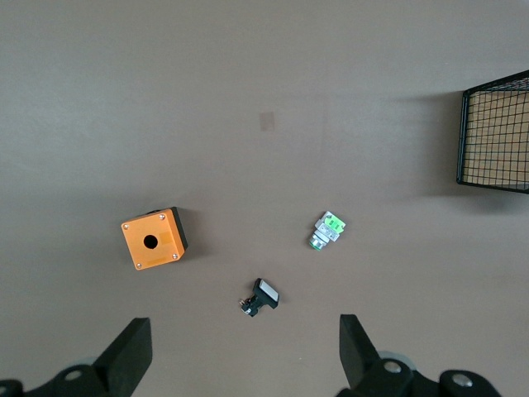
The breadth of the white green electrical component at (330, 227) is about 4.2 cm.
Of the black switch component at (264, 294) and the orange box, the orange box is taller.
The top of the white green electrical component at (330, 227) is 2.9 cm above the work surface.
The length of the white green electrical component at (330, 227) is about 6.2 cm.
